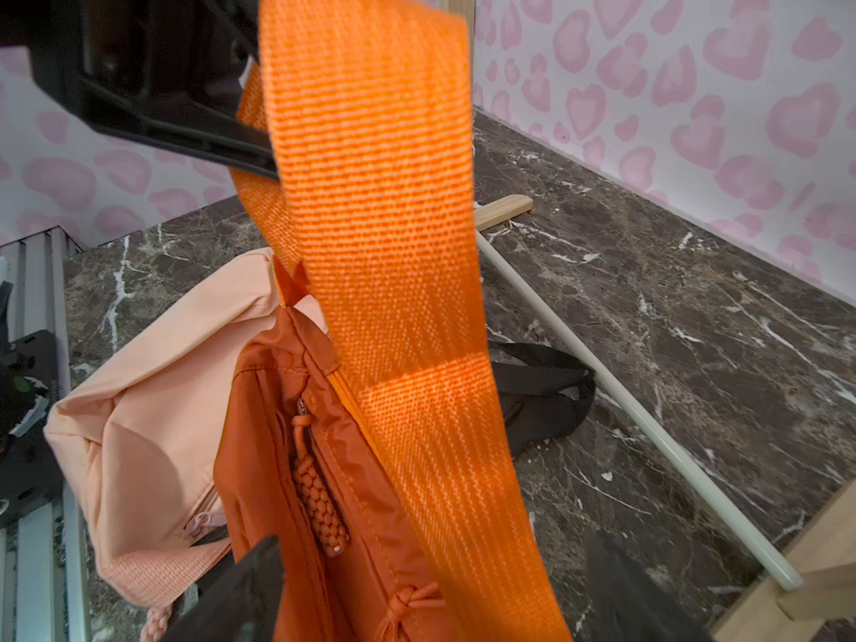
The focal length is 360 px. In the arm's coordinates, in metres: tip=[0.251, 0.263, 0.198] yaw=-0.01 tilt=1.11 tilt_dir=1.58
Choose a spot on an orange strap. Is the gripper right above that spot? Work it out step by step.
Orange strap: pixel (366, 223)
Spot straight below the gripper: (452, 583)
Offset right in the image ≈ -0.015 m
Offset up in the image ≈ 0.040 m
Image right, in the arm's axes = (cos(yaw), sin(yaw)) = (cos(-0.01), sin(-0.01)) = (1.000, -0.010)
Image up, in the arm's axes = (-sin(yaw), cos(yaw)) = (0.010, 1.000)
Move = offset right × image right + offset up × image up = -0.015 × (1.000, -0.010) + 0.040 × (0.010, 1.000) = (-0.015, 0.040) m
Target = tip + move = (0.251, 0.263) + (-0.015, 0.040) = (0.236, 0.303) m
Distance to move = √((-0.015)² + 0.040²) = 0.043 m
Lined up (within 0.02 m)? 0.043 ≥ 0.02, so no
